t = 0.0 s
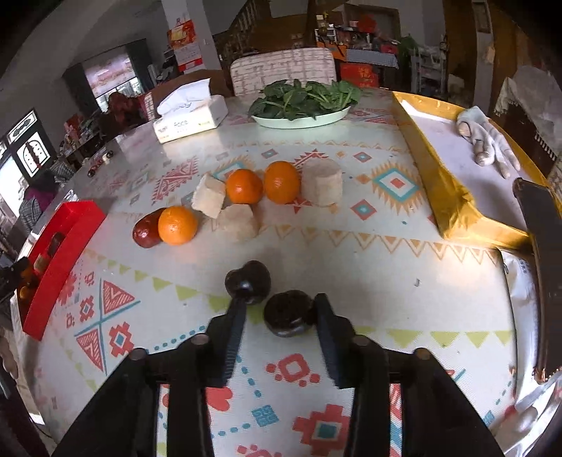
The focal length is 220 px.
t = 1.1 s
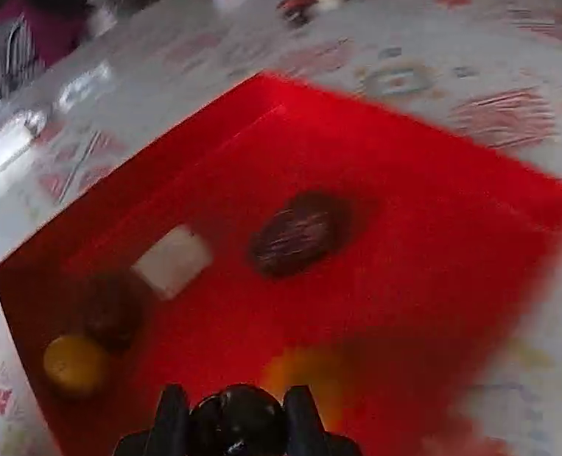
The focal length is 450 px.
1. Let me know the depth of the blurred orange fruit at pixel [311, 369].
About 150 mm.
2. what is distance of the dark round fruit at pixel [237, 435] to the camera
About 98 mm.
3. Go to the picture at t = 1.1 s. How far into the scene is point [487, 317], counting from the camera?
About 176 mm.
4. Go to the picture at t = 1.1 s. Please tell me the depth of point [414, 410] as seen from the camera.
About 157 mm.
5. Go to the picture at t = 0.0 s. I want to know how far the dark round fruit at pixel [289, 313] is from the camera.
About 108 mm.
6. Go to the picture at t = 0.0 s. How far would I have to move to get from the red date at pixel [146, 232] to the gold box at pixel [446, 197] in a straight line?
About 253 mm.
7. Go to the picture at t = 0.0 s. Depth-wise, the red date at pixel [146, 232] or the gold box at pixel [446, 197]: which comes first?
The gold box.
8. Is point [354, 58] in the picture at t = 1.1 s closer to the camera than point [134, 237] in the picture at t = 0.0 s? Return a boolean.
False
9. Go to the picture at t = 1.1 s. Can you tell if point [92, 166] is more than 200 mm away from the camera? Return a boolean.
True
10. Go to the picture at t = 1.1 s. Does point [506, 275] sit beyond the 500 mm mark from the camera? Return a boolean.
False
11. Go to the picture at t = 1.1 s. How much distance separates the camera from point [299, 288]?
About 210 mm.
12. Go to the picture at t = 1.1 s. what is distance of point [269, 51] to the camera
About 426 mm.
